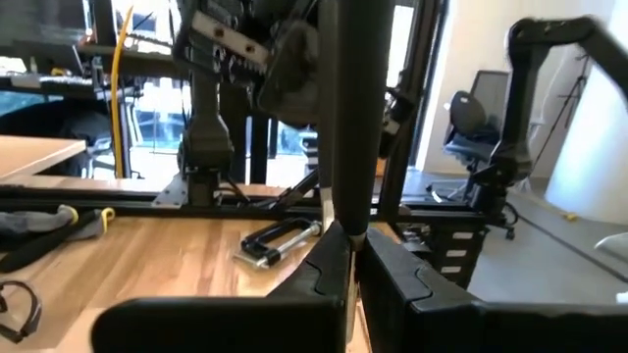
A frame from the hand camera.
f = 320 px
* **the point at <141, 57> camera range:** 82 cm
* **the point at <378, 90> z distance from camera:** 7 cm
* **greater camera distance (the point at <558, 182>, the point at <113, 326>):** the point at <558, 182>
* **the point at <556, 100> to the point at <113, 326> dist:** 397 cm
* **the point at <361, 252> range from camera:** 9 cm
